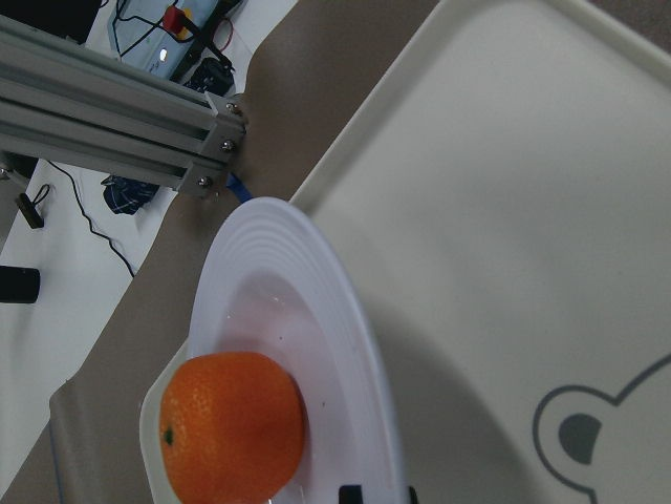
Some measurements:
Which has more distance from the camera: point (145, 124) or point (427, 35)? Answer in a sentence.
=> I think point (145, 124).
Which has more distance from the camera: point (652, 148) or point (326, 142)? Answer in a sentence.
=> I think point (326, 142).
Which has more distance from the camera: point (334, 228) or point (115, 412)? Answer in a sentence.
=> I think point (115, 412).
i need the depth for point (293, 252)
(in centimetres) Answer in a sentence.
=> The camera is 17 cm from point (293, 252).
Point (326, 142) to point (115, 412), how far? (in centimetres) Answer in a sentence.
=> I'd say 31 cm.
